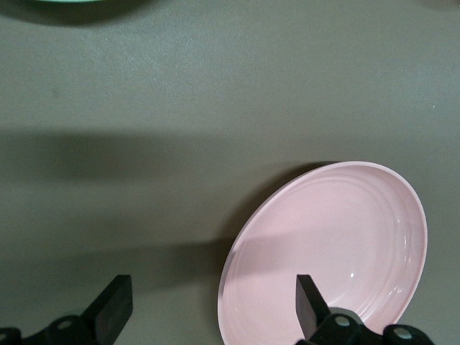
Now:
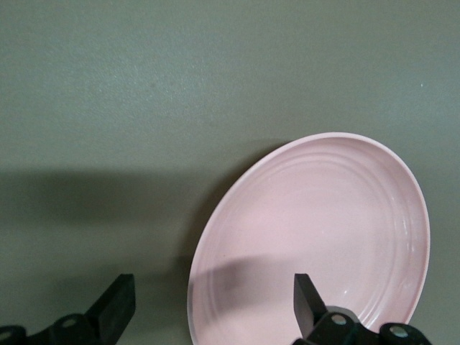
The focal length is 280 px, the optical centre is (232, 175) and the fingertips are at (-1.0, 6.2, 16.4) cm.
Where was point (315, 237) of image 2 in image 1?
[324, 244]
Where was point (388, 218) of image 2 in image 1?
[391, 228]
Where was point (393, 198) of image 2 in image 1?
[397, 211]
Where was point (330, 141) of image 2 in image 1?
[346, 167]
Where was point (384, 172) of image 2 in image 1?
[391, 190]
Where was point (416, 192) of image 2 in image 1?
[418, 210]
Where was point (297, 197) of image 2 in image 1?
[311, 211]
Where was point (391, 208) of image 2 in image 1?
[394, 220]
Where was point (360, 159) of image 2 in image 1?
[371, 179]
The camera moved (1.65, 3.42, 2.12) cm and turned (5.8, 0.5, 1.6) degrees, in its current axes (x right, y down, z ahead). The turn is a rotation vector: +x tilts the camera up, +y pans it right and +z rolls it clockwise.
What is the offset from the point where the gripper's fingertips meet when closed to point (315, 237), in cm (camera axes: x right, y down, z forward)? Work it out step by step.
In image 1: (324, 244)
Lens distortion: small
Corrected for the turn = (324, 244) rotated by (-5.8, -0.5, -1.6) degrees = (326, 272)
Parallax in y = 272 - 237 = 35 px
Pixels from centre = 272 - 175 = 97 px
Depth = (focal length × move down - pixels from centre × move ahead) / parallax = (280 × 3.42 - 97 × 2.12) / 35 = (957.6 - 205.64) / 35 = 751.96 / 35 = 21.5 cm
Right of the camera = (x - centre x) × depth / focal length = (315 - 232) × 21.5 / 280 = 6.4 cm
Down from the camera = (y - centre y) × depth / focal length = (237 - 175) × 21.5 / 280 = 4.8 cm
Offset = (right, down, depth) - fingertips = (6.4, 4.8, 21.5) - (-1.0, 6.2, 16.4) = (7.4, -1.4, 5.1) cm
Is that point where the fingertips would close? no
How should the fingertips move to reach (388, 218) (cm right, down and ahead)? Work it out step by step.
In image 1: (391, 228)
Lens distortion: small
Corrected for the turn = (391, 228) rotated by (-5.8, -0.5, -1.6) degrees = (393, 253)
Parallax in y = 253 - 218 = 35 px
Pixels from centre = 253 - 175 = 78 px
Depth = (focal length × move down - pixels from centre × move ahead) / parallax = (280 × 3.42 - 78 × 2.12) / 35 = (957.6 - 165.36) / 35 = 792.24 / 35 = 22.6 cm
Right of the camera ≈ 12.7 cm
Down from the camera ≈ 3.5 cm
Offset = (right, down, depth) - fingertips = (12.7, 3.5, 22.6) - (-1.0, 6.2, 16.4) = (13.7, -2.7, 6.2) cm
Is that point where the fingertips would close? no
